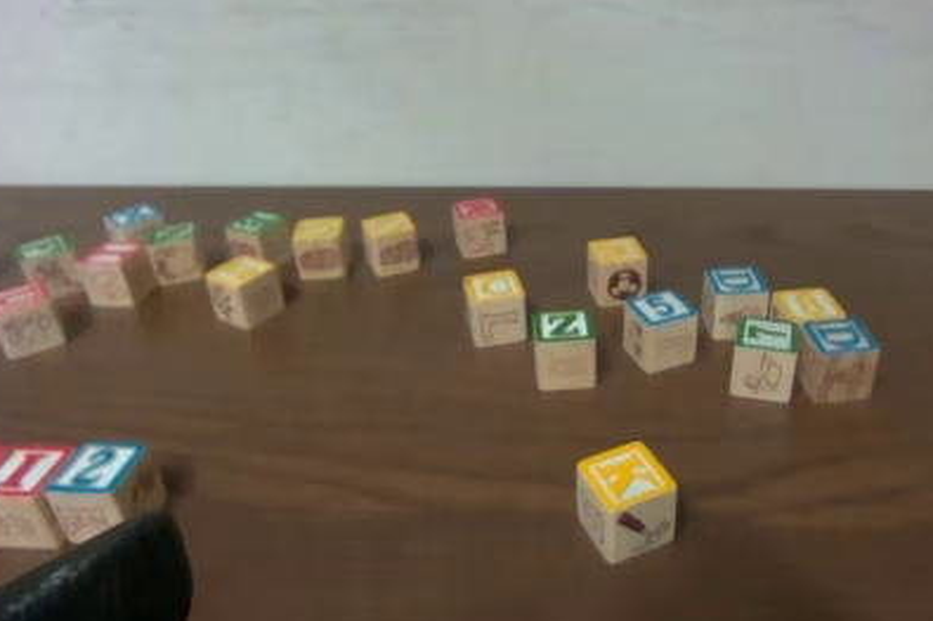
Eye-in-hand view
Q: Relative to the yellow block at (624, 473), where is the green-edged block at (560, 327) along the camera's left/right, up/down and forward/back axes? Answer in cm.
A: 2.5cm left, 5.4cm up, 8.9cm forward
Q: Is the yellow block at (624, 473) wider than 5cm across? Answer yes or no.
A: no
